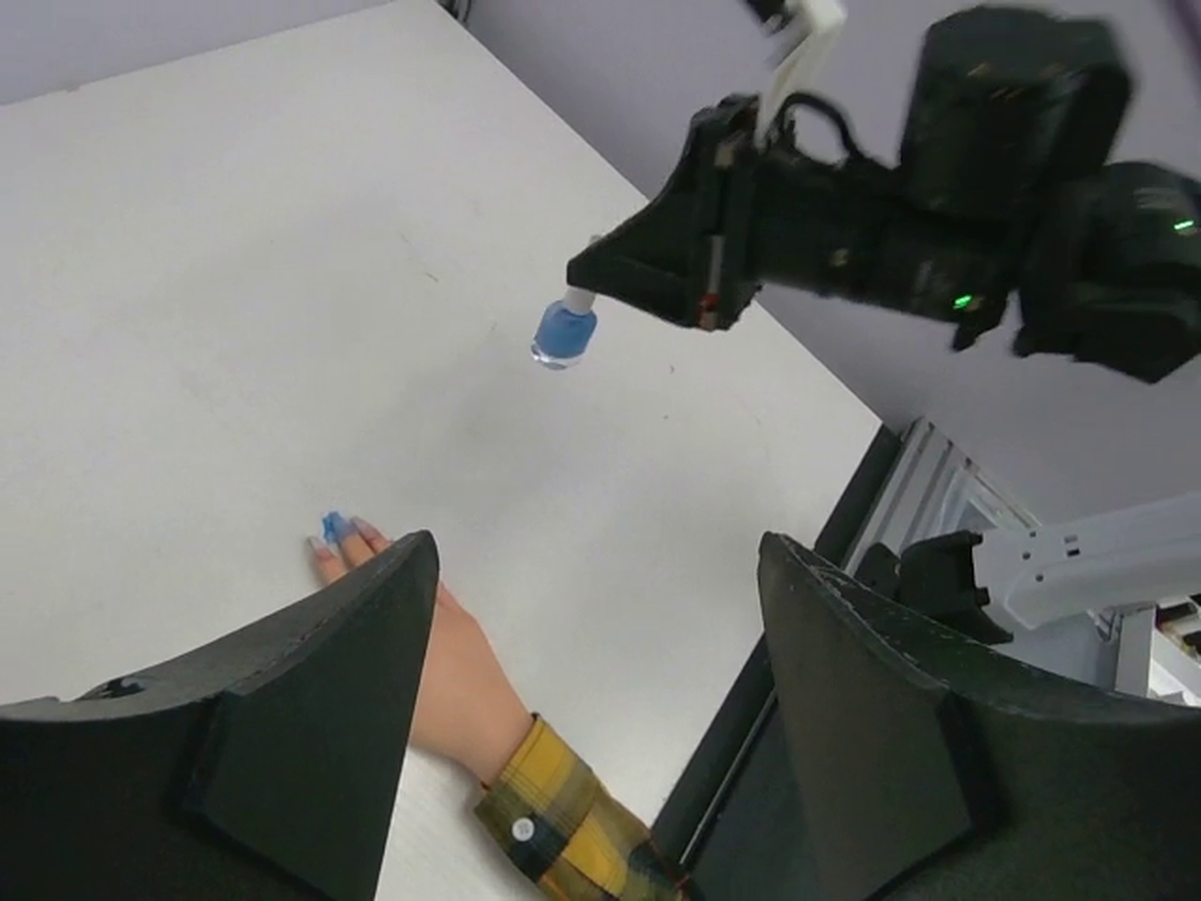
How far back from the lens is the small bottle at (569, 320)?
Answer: 427 mm from the camera.
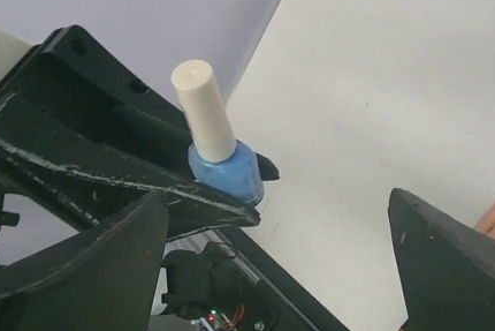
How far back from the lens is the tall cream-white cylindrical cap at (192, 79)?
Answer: 156 mm from the camera.
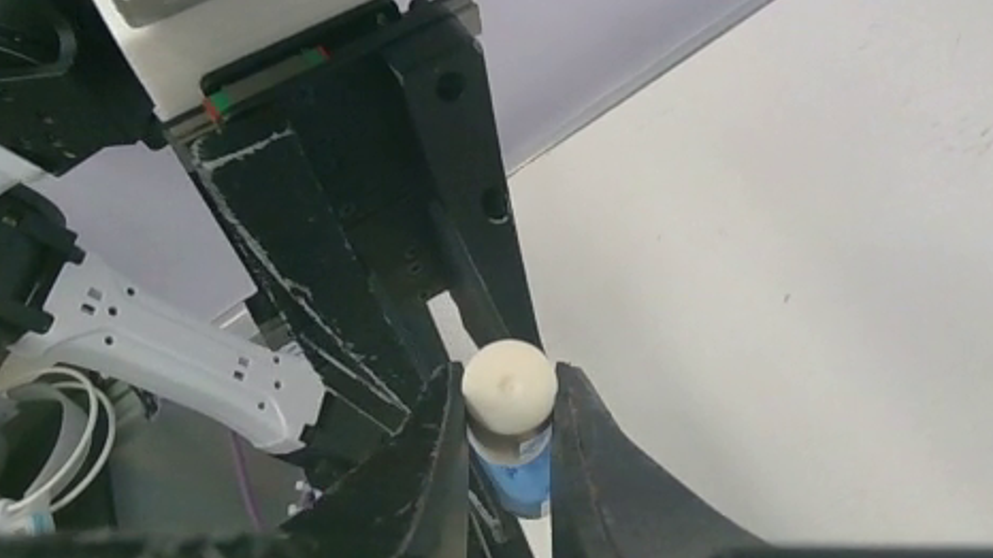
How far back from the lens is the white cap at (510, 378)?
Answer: 131 mm from the camera.
